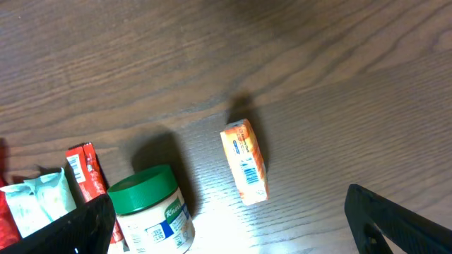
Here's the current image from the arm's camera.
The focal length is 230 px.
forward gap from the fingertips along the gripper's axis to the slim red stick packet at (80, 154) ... 15.8 cm
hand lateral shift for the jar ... left: 6.5 cm
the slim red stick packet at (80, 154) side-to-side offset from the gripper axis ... left: 17.0 cm
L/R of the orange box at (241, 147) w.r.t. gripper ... right
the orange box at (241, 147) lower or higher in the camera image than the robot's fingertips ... higher
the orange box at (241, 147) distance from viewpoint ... 20.6 cm
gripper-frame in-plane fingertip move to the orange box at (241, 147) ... right: 1.5 cm and down: 3.2 cm
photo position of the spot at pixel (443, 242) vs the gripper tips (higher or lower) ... lower
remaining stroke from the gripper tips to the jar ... 8.4 cm
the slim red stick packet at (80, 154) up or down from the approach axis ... down
